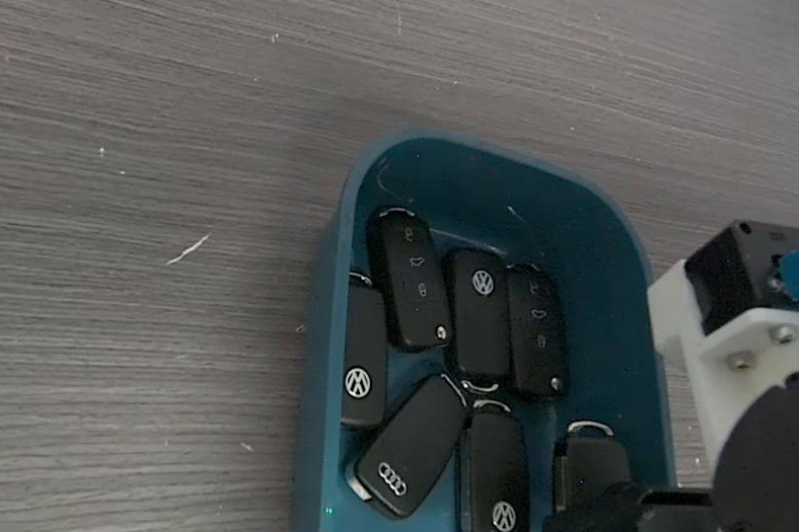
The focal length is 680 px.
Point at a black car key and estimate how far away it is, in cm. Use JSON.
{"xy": [393, 474], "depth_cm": 29.1}
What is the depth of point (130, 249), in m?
0.301
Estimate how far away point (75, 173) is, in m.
0.301
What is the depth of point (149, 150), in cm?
31.9
